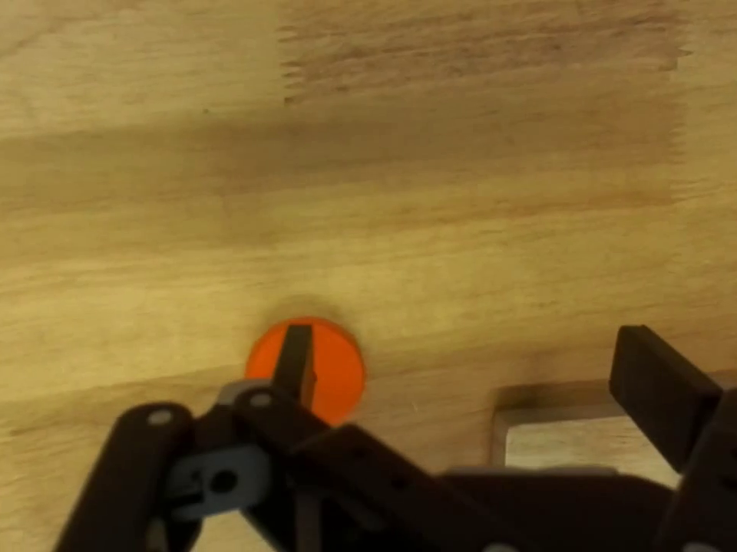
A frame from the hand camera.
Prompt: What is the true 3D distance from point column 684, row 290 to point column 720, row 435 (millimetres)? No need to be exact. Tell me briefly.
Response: ~125 mm

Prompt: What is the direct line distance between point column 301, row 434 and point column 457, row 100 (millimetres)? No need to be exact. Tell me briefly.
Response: Straight line: 121 mm.

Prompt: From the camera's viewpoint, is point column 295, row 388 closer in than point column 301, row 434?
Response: no

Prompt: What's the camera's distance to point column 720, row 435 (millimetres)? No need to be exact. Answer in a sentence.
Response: Point column 720, row 435 sits about 96 mm away.

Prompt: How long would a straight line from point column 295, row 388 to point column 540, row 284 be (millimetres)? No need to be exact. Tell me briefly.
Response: Roughly 106 mm in a straight line.

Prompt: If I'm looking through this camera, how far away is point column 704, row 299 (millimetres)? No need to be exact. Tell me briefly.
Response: Depth: 209 mm.

